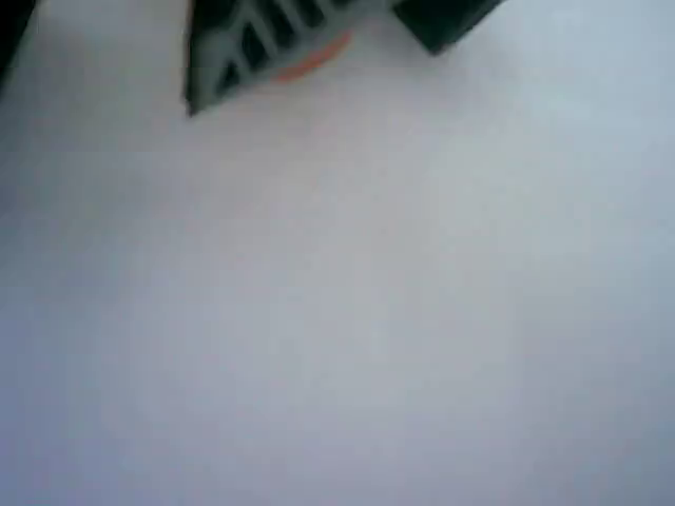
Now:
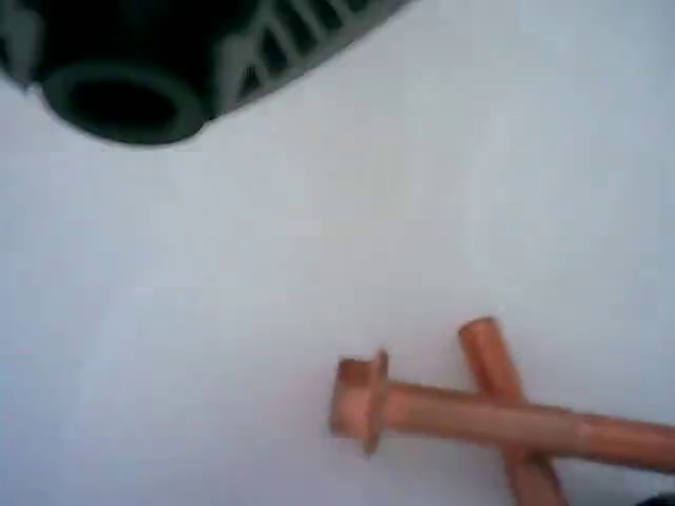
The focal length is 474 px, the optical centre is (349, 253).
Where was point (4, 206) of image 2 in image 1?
[144, 486]
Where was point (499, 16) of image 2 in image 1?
out of view
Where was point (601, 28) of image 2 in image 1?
out of view
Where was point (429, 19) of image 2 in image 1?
out of view
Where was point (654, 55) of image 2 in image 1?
out of view
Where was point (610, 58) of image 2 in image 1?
out of view
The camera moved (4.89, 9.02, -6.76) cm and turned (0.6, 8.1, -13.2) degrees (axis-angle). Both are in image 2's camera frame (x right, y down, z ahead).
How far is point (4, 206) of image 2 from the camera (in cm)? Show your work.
Match in image 1: (144, 486)
Lens distortion: small
Without the rotation = (144, 486) rotated by (-0.6, -8.1, 13.2) degrees = (3, 446)
Parallax in y = 446 - 206 = 240 px
Pixels from centre = 446 - 253 = 193 px
Depth = (focal length · move down - pixels from centre · move ahead) / parallax = (474 · 9.02 - 193 · (-6.76)) / 240 = (4275.48 - (-1304.68)) / 240 = 5580.16 / 240 = 23.3 cm
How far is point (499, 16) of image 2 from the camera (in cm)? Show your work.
Match in image 1: out of view, so can't triangulate
Estimated depth ≈ 19.8 cm
